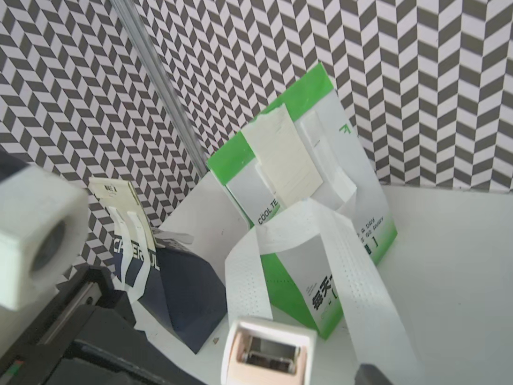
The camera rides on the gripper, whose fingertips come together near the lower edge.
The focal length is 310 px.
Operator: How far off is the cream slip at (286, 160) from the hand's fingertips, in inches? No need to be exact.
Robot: Around 12 in
